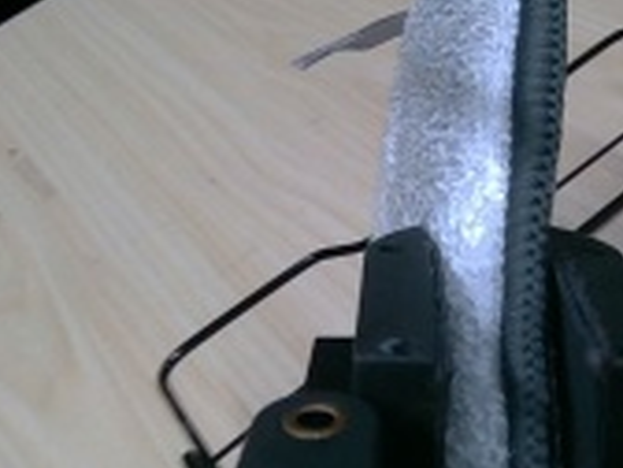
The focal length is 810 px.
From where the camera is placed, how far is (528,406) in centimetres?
8.1

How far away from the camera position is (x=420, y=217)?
0.11 m

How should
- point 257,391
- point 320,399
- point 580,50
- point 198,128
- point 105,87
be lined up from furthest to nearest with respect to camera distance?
1. point 105,87
2. point 198,128
3. point 580,50
4. point 257,391
5. point 320,399

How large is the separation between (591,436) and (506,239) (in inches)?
1.04

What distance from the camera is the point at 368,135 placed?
0.34 meters

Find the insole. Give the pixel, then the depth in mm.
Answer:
(476,83), 108 mm

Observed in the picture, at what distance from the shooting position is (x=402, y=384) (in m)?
0.07

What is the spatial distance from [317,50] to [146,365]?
0.17 m

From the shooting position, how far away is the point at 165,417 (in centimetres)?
28.5

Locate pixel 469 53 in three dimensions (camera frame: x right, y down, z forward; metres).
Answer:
(0.023, -0.026, 0.114)

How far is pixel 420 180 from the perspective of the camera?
117 millimetres

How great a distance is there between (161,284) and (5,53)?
0.22 meters

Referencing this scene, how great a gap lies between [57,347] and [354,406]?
0.884 ft

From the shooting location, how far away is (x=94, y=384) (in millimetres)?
304

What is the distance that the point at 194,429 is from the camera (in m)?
0.27

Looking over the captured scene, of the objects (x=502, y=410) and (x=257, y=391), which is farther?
(x=257, y=391)

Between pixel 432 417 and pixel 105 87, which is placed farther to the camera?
pixel 105 87

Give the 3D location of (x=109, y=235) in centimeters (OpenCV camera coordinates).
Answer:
(-8.4, 0.1, 35.2)
